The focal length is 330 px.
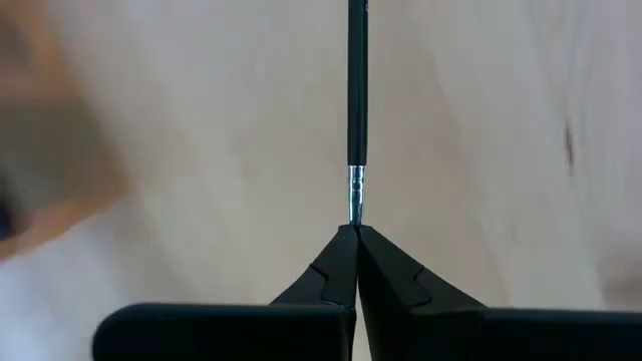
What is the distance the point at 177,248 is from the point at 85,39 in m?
0.130

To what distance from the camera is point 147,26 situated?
0.173m

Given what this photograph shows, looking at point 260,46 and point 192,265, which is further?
point 192,265

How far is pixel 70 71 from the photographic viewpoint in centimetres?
18.5

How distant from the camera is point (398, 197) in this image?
0.586 feet

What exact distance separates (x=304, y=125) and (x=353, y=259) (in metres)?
0.110

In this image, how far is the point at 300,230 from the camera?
0.191 m

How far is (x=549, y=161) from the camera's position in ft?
0.538

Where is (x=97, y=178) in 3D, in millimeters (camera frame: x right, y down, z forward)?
(-137, -3, 195)

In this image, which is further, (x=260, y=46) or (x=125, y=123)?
(x=125, y=123)

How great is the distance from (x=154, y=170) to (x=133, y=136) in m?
0.023

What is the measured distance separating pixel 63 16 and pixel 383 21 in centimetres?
17.4

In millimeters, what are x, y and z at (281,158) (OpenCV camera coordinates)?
(-24, -14, 182)

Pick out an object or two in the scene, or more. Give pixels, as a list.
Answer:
- thin dark paintbrush (357, 90)

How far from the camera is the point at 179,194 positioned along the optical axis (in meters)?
0.195

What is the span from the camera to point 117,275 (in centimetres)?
21.6

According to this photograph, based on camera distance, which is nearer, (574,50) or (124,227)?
(574,50)

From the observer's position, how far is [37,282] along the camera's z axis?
0.743 feet
